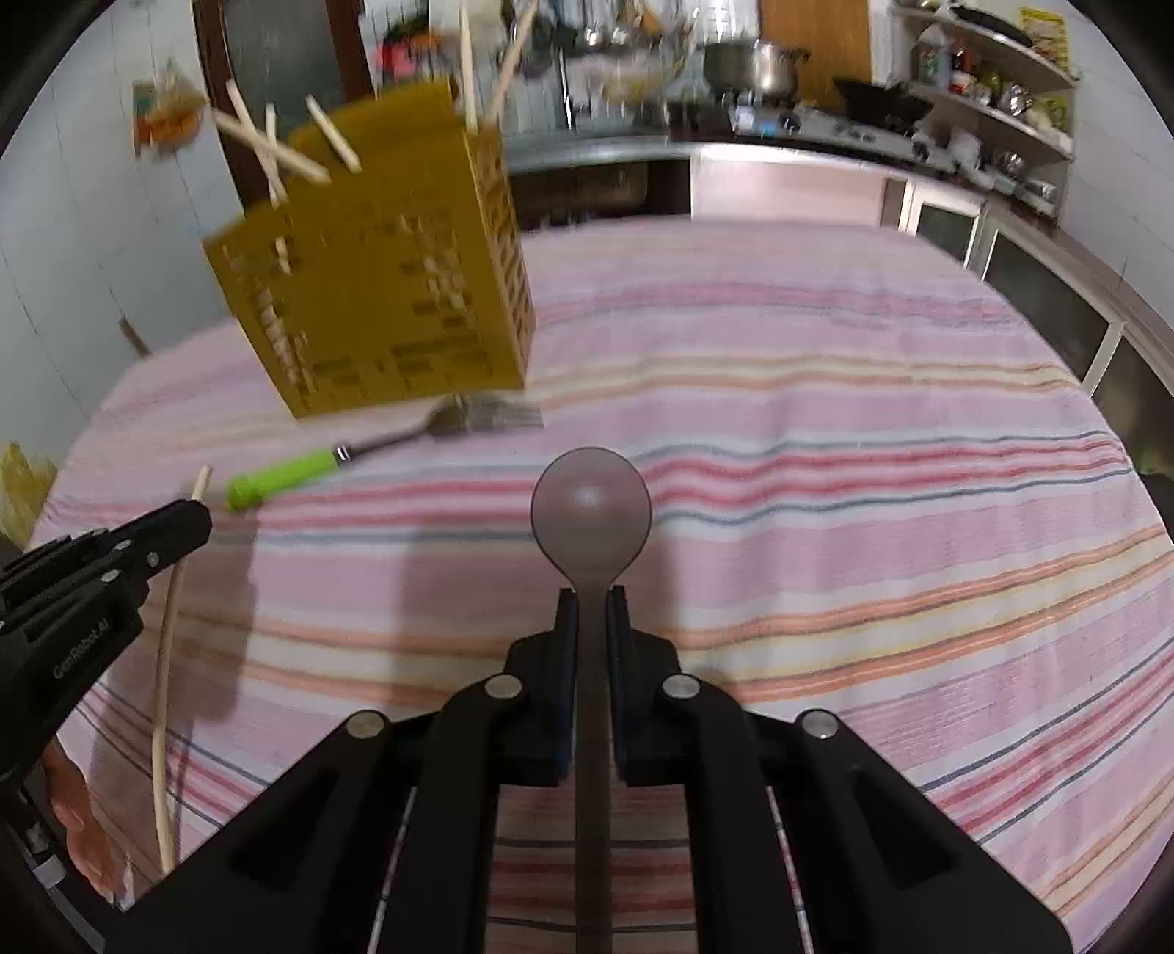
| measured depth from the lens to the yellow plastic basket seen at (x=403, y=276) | 16cm |
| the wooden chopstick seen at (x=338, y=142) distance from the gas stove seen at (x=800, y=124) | 102cm |
